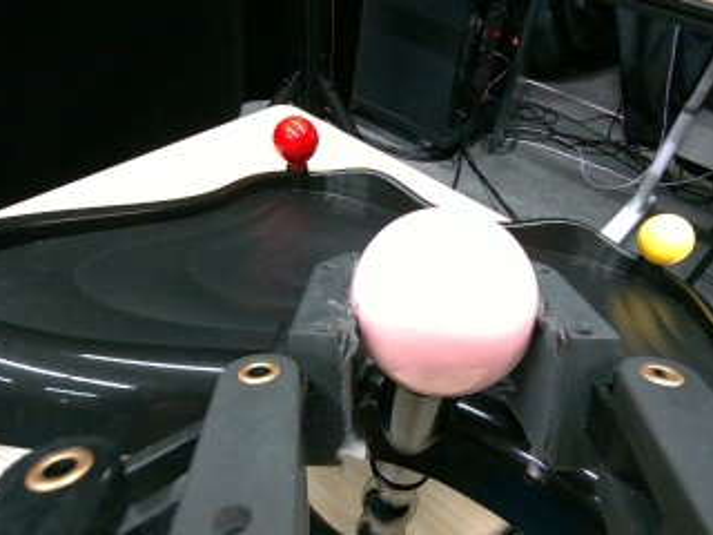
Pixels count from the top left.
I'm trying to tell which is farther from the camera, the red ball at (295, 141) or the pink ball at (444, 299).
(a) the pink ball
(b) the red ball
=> (b) the red ball
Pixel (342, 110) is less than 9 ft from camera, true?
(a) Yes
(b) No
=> (a) Yes
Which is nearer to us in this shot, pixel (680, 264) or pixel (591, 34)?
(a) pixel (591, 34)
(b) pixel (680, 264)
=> (b) pixel (680, 264)
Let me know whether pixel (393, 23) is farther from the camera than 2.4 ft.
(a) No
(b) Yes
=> (b) Yes
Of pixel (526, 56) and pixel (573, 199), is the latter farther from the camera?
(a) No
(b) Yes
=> (b) Yes
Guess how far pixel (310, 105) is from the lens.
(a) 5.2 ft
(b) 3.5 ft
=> (a) 5.2 ft
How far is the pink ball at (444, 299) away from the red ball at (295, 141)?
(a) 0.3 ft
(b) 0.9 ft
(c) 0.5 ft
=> (b) 0.9 ft
